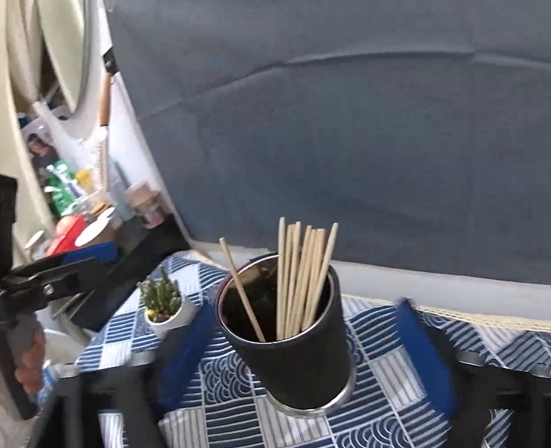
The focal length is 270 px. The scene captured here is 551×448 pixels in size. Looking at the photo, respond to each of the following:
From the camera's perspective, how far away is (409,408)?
0.740 ft

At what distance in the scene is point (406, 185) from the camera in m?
0.30

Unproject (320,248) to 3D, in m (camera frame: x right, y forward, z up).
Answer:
(0.037, 0.228, -0.021)

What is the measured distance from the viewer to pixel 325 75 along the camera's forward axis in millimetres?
275

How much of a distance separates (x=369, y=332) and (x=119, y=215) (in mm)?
678

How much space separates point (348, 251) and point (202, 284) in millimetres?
272

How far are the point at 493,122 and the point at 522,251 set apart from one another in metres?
0.19

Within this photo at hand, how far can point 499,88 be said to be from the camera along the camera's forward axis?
0.18 metres

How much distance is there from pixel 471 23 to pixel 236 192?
42.2cm

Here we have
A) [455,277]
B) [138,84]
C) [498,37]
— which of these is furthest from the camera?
[138,84]

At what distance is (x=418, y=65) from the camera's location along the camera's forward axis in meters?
0.22

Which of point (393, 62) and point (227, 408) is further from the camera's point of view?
point (227, 408)

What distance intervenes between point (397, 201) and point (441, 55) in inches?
7.51

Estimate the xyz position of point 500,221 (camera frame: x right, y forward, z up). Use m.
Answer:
(0.278, 0.256, 0.005)

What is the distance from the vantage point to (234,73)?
32.9cm

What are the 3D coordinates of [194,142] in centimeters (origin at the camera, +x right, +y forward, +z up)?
(-14.1, 44.7, 14.0)

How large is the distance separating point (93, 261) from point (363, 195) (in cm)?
31.3

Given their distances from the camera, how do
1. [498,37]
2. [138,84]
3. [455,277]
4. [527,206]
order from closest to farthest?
[498,37] < [527,206] < [455,277] < [138,84]

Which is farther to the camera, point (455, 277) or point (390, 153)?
point (455, 277)

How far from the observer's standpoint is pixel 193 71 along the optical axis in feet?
1.18

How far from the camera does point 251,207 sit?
474 millimetres

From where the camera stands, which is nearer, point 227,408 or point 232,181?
point 227,408

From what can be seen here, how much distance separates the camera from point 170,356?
0.08 metres
